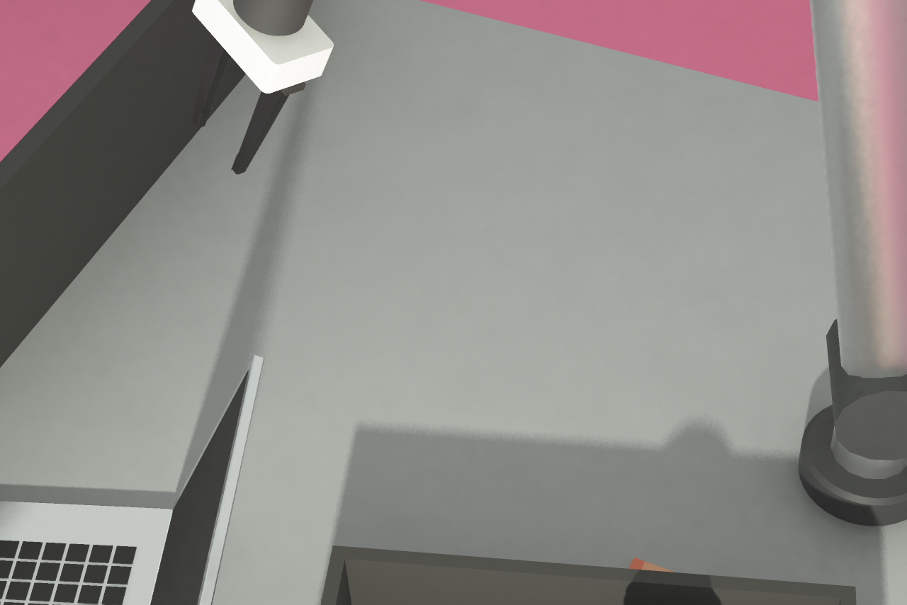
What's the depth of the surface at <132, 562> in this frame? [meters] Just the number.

1.38

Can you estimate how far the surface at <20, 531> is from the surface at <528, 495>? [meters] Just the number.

0.41

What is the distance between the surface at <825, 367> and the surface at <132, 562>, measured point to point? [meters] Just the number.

0.60

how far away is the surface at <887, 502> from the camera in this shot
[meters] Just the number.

1.36

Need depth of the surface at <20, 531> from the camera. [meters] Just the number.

1.40

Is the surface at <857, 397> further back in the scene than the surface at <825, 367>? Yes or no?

No

